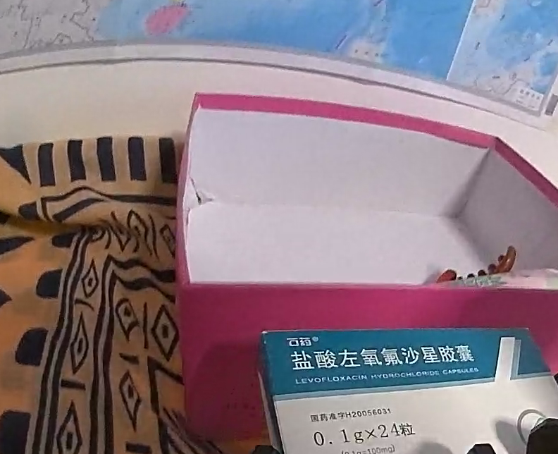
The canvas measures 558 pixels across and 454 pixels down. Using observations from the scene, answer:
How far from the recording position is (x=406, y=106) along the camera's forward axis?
419 mm

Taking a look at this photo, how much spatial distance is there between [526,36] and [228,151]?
1.069ft

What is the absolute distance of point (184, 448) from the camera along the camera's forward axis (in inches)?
7.69

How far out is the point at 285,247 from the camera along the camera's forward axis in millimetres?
353

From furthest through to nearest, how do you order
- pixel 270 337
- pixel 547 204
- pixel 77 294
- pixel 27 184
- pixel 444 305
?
pixel 27 184, pixel 547 204, pixel 77 294, pixel 444 305, pixel 270 337

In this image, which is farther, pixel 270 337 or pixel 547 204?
pixel 547 204

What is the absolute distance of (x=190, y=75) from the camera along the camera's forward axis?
381 mm

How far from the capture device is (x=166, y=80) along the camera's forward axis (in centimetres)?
38.0

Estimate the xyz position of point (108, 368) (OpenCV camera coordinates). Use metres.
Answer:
(-0.104, 0.076, 0.235)

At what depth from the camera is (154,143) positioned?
382 mm

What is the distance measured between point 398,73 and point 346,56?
54mm

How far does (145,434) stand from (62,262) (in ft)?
0.586

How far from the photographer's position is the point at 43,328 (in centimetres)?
25.8

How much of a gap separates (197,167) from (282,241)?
10.0cm

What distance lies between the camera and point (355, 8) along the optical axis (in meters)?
0.364

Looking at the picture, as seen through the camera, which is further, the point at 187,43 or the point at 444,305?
the point at 187,43

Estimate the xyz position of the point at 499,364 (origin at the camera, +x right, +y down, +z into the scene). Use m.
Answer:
(0.080, 0.048, 0.137)
